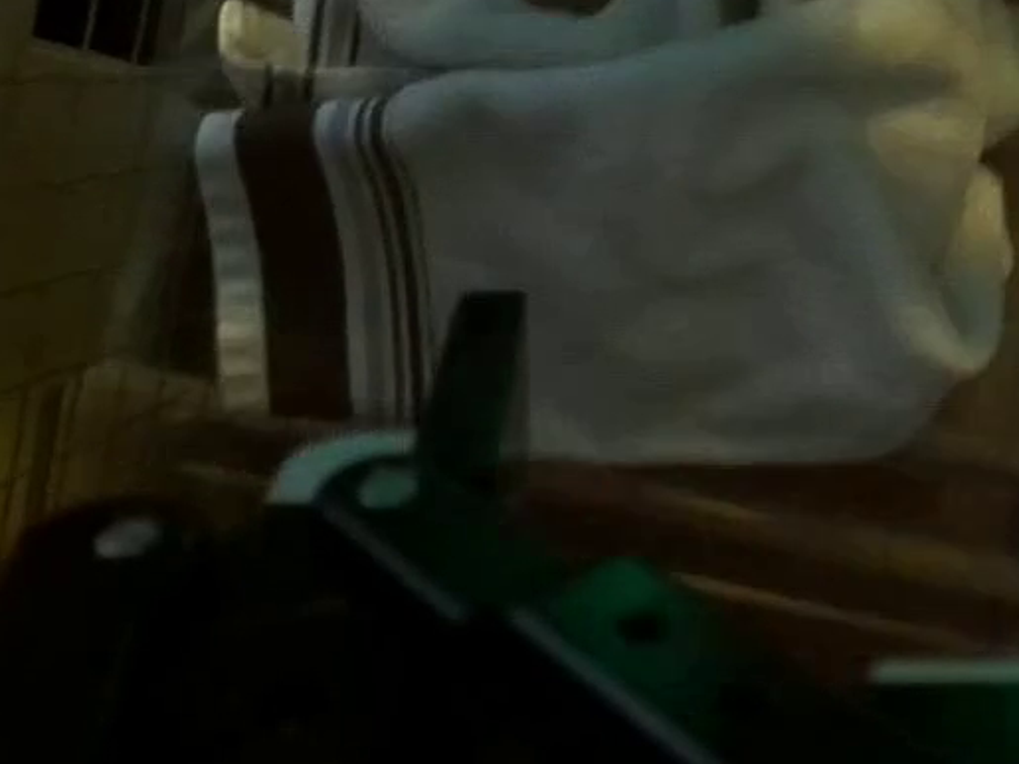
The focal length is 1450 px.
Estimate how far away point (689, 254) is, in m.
0.503
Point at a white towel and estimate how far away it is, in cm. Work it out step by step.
Location: (681, 159)
Opposite edges: (194, 158), (1004, 221)
Size in the image = √((1004 − 194)² + (221 − 158)²) = 812 px
Real size ≈ 29.0 cm
Depth = focal length × real size / size in the image = 1450 × 29.0 / 812 = 51.8 cm
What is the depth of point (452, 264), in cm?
52.0
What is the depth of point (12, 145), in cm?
42.5
